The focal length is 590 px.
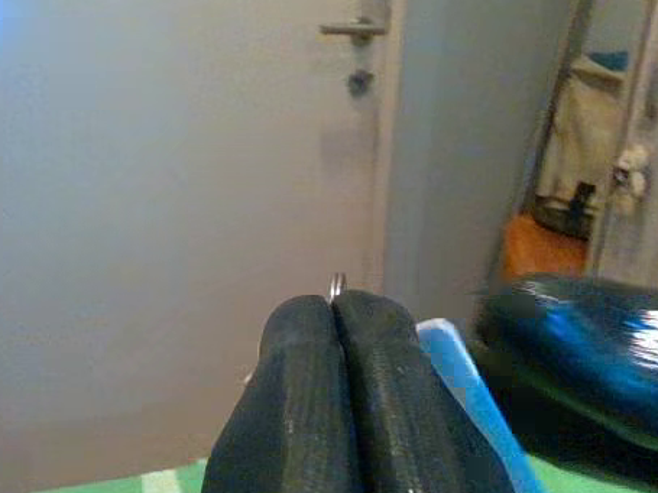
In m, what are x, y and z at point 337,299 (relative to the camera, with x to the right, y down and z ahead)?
(0.001, 0.009, 0.099)

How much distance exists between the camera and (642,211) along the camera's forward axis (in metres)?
0.927

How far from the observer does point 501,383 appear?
117mm

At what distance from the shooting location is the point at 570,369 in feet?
0.335

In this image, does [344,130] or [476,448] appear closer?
[476,448]

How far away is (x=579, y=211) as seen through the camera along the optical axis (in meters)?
1.076

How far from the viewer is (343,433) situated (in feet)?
0.206

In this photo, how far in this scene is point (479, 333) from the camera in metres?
0.113

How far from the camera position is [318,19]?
0.906m

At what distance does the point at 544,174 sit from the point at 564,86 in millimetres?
166

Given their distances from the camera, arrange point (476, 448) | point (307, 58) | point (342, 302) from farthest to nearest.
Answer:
point (307, 58) > point (342, 302) > point (476, 448)

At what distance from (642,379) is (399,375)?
5.2cm

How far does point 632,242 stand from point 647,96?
0.713ft

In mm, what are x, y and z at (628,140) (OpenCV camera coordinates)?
(447, -158, 923)

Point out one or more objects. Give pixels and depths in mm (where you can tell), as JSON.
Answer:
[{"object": "lever handle", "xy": [353, 31], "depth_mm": 931}, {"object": "metal key ring", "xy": [334, 279]}]

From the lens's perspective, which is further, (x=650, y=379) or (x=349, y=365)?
(x=650, y=379)

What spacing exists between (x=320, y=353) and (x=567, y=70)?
47.76 inches

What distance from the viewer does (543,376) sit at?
104 millimetres
